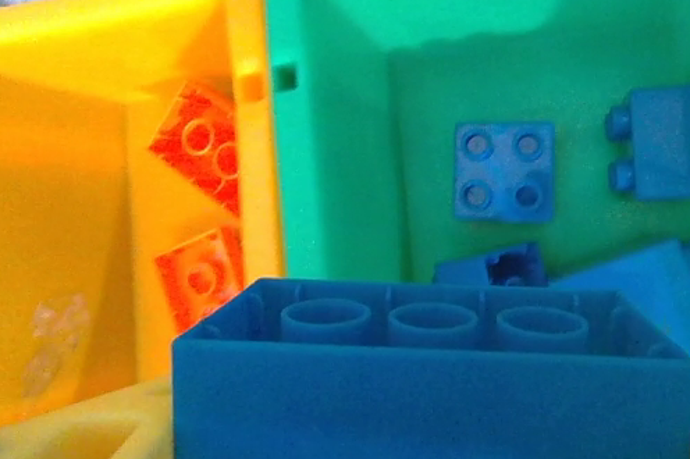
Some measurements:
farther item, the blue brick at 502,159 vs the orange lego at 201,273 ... the orange lego
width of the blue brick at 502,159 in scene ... 3.1 cm
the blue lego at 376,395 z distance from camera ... 6.4 cm
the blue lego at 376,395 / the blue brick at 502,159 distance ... 11.8 cm
